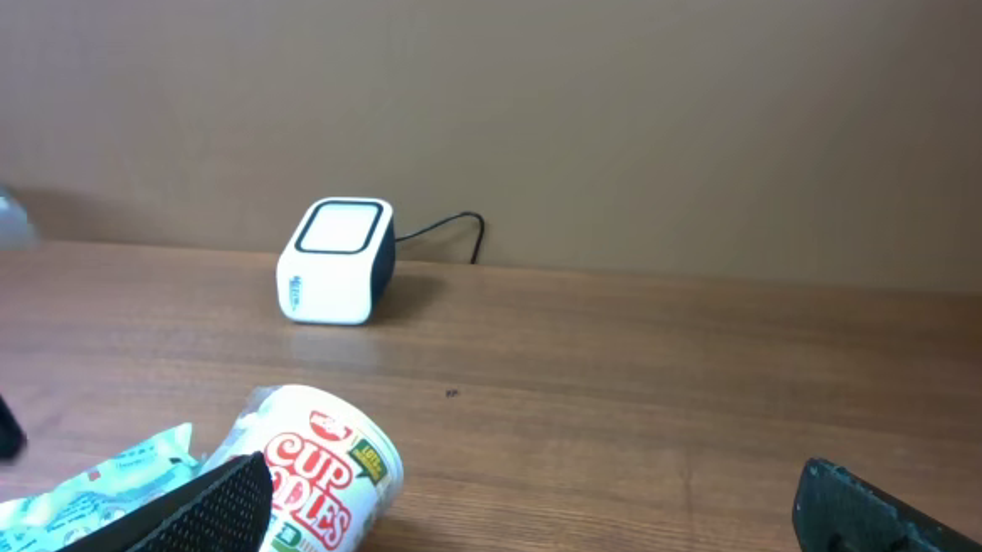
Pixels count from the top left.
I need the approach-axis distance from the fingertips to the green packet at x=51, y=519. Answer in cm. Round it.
about 13 cm
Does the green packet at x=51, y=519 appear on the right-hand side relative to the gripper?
no
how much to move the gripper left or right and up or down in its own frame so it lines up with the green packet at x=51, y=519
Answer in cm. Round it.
left 25 cm, down 16 cm
